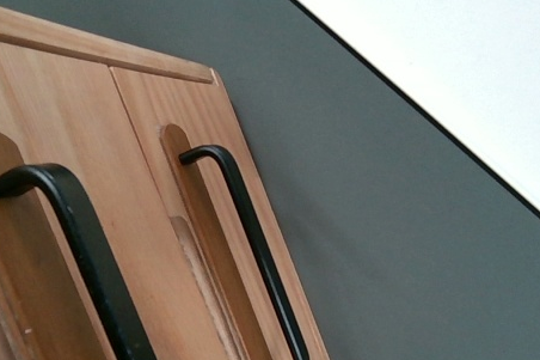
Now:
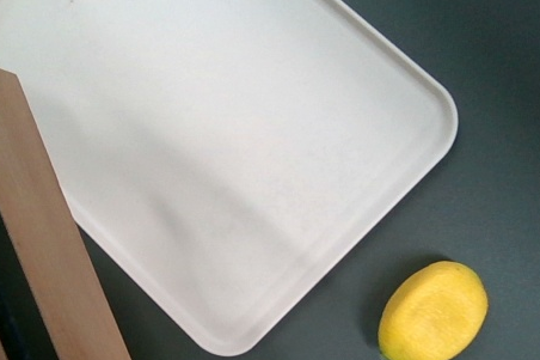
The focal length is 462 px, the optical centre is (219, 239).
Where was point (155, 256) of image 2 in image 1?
[499, 123]
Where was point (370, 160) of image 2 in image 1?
out of view
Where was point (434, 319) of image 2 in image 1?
out of view
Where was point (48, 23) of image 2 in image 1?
out of view
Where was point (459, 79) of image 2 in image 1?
out of view
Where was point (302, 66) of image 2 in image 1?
out of view
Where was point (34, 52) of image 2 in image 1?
out of view
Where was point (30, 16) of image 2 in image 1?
out of view
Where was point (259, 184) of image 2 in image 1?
out of view
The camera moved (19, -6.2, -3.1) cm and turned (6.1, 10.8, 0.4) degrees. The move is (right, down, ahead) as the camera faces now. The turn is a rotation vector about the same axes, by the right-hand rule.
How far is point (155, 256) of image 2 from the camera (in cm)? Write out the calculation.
In image 1: (499, 123)
Lens distortion: small
With the camera's turn undone = (499, 123) rotated by (-6.1, -10.8, -0.4) degrees = (386, 180)
Disparity in x = 386 − 155 = 231 px
Pixels from centre = 386 − 219 = 167 px
Depth = (focal length × move right − pixels from centre × move ahead) ÷ disparity = (462 × 19 − 167 × (-3.1)) ÷ 231 = (8778 − (-517.7)) ÷ 231 = 9295.7 ÷ 231 = 40.2 cm
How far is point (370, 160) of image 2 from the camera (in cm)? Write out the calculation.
In image 1: out of view, so can't triangulate
Depth ≈ 34.5 cm
